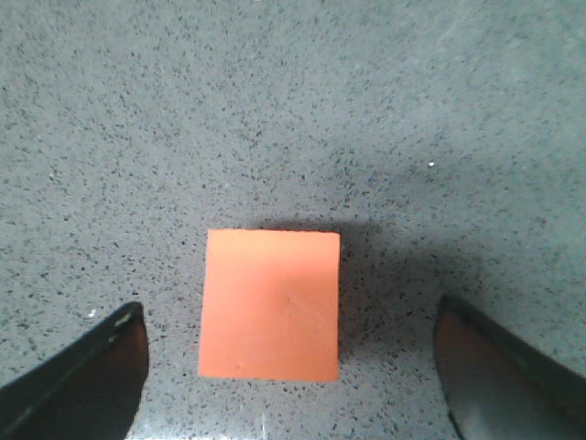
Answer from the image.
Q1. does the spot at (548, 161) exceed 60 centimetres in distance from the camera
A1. no

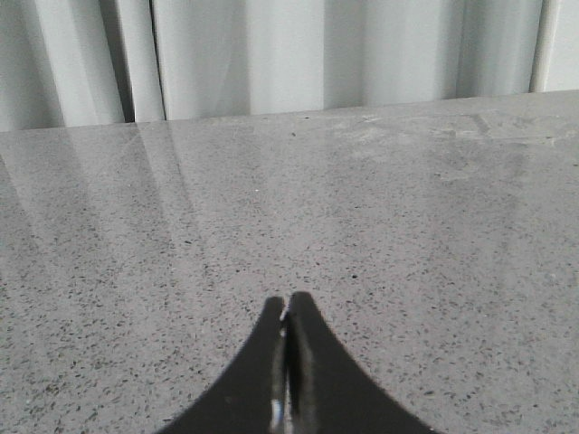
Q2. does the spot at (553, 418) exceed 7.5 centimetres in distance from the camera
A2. yes

